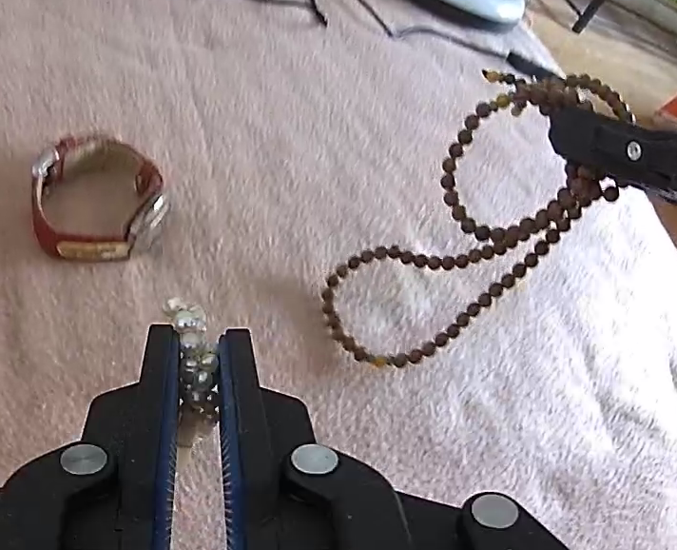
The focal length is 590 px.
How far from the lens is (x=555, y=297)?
1.138ft

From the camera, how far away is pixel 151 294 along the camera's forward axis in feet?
0.746

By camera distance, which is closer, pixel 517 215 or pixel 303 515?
pixel 303 515

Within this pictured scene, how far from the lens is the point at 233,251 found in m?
0.258

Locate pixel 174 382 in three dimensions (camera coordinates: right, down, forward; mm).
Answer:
(-29, 20, 101)

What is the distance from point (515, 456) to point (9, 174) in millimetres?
271

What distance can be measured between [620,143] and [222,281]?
0.549 feet

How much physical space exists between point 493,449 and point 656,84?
2103 mm

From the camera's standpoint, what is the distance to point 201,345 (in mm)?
123

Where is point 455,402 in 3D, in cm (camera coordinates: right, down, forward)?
(5.7, 6.1, 27.1)

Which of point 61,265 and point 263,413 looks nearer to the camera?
point 263,413

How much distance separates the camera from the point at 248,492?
0.080 m

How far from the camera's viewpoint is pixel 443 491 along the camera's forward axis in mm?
244

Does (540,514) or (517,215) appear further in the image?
(517,215)

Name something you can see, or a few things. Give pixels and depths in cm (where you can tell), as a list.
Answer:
- pearl bracelet [193,372]
- red-strapped watch [98,206]: 23.5 cm

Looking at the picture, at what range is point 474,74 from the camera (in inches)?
17.97

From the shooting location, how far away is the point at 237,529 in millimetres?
75

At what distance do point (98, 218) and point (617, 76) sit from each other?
6.101 feet
